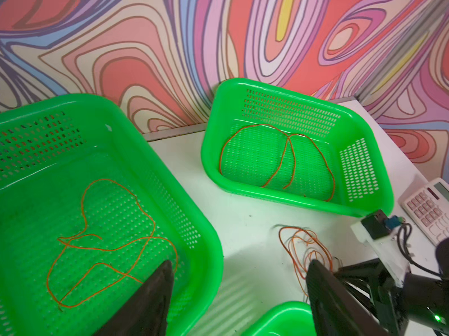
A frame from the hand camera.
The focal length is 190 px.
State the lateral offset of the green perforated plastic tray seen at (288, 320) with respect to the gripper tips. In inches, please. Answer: 2.4 right
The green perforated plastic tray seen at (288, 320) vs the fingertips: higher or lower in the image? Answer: lower
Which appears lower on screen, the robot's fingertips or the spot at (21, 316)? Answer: the spot at (21, 316)
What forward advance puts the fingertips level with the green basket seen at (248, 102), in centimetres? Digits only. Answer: 41.5
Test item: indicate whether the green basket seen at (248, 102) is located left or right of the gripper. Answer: right
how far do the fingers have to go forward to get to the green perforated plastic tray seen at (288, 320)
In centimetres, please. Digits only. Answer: 6.6
